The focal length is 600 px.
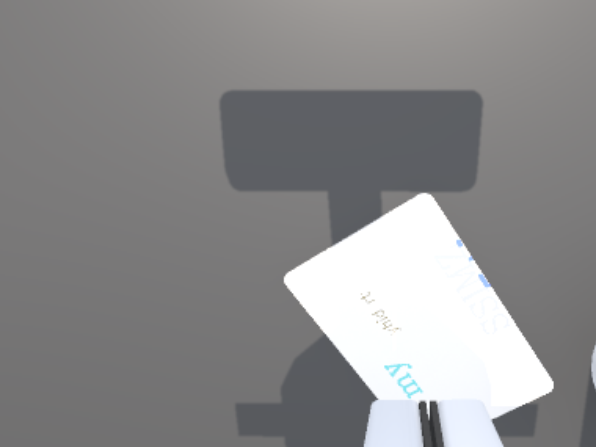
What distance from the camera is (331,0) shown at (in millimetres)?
156

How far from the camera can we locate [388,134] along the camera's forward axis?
0.168 metres

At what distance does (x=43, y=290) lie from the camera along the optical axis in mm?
203

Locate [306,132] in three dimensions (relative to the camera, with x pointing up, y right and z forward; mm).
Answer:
(26, 3, 171)

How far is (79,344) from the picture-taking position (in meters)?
0.210

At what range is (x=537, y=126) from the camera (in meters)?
0.162

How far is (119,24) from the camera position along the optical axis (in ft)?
0.544

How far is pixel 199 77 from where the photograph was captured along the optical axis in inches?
6.64

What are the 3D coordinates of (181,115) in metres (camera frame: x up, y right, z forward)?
(0.030, -0.032, 0.174)

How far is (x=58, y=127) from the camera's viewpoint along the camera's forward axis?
0.179 m

